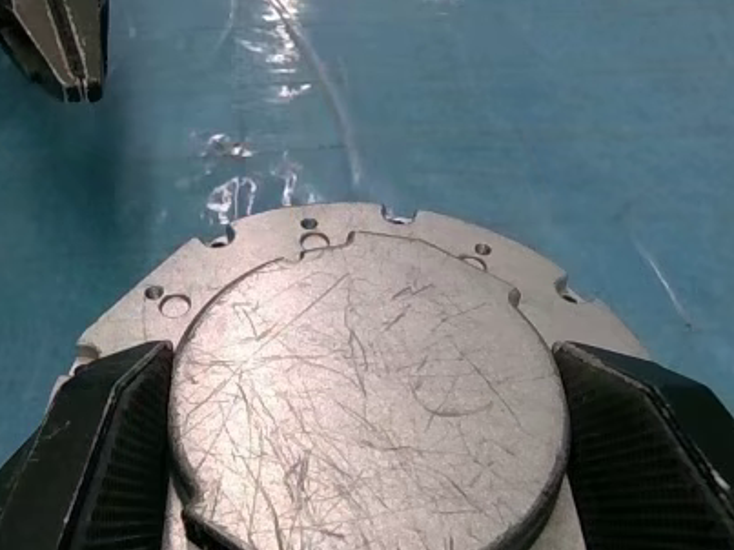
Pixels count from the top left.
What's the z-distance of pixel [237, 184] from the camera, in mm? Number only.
203
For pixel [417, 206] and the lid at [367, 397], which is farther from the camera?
pixel [417, 206]
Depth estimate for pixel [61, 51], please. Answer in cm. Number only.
13.0
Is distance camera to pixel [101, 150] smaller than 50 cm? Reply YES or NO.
YES
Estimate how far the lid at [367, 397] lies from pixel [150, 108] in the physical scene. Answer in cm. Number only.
16.8
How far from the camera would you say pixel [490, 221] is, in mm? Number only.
199
